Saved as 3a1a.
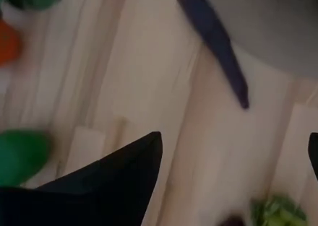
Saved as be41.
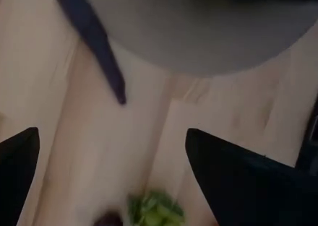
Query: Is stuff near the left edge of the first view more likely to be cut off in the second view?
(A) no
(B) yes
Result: B
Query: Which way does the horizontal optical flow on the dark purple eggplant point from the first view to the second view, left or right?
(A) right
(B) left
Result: B
